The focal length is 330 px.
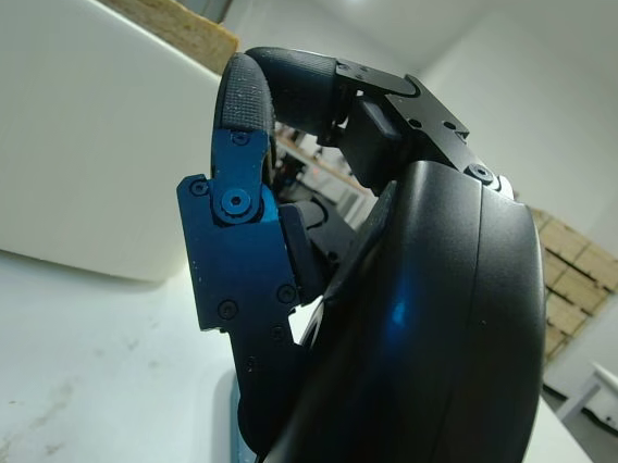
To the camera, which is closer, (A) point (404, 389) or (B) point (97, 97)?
(A) point (404, 389)

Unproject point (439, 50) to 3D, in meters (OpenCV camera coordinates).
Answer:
(1.207, -1.680, 3.057)

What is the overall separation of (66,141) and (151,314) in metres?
0.124

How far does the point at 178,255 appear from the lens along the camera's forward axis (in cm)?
25.9

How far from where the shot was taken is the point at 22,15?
16.2 cm

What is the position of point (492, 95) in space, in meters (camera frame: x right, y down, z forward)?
(1.693, -1.260, 3.026)

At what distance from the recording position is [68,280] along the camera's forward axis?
223 millimetres

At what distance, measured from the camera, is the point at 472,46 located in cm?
298.3

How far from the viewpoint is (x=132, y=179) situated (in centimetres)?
21.6

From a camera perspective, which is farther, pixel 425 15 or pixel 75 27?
pixel 425 15

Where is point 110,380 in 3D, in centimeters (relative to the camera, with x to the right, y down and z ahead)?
(-10.9, 8.2, 17.8)

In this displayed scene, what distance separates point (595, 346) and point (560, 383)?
459mm

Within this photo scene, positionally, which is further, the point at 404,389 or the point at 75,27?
the point at 75,27

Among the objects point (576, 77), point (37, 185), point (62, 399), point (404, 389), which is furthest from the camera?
point (576, 77)

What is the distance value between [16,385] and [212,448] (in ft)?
0.325

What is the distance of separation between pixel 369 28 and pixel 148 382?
12.044 ft

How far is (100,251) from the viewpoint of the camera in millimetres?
227

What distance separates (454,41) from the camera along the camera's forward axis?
2.982 meters

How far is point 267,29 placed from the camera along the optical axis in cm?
335.8

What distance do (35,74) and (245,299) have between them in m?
0.192

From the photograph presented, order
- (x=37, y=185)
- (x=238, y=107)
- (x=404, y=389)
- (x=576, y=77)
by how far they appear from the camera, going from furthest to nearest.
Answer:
(x=576, y=77) → (x=37, y=185) → (x=238, y=107) → (x=404, y=389)

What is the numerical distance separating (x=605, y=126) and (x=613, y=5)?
3.399 feet

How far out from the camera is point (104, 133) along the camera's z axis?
19.8cm
